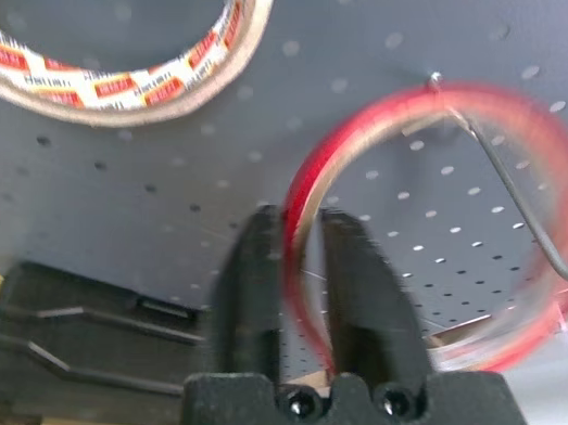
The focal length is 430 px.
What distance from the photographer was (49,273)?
0.247m

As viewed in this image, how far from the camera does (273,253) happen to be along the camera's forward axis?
0.332 ft

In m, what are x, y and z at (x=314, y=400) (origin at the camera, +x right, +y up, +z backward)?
(0.004, -0.027, -0.062)

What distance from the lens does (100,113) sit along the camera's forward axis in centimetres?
13.6

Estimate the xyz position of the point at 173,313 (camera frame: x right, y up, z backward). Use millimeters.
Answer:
(-75, -69, -292)

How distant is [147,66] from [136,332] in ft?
0.590

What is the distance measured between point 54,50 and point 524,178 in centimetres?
20.9

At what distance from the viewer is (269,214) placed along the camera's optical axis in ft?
0.378

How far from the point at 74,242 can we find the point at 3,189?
0.049 metres

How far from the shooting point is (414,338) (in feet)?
0.268

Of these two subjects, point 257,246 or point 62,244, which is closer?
point 257,246

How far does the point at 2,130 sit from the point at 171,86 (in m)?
0.083

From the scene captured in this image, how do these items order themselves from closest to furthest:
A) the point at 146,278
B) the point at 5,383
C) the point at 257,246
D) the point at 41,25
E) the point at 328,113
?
1. the point at 257,246
2. the point at 41,25
3. the point at 328,113
4. the point at 5,383
5. the point at 146,278

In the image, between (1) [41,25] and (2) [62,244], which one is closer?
(1) [41,25]

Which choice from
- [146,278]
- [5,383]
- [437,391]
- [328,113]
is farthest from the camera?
[146,278]

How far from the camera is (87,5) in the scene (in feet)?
0.412

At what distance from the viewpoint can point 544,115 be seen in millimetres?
179

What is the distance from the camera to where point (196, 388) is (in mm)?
62

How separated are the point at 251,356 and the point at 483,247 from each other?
22.2cm

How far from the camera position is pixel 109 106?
135 mm

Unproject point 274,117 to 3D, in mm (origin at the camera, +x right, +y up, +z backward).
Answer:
(-4, 38, -171)

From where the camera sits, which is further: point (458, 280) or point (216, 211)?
point (458, 280)

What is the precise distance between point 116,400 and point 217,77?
7.78 inches
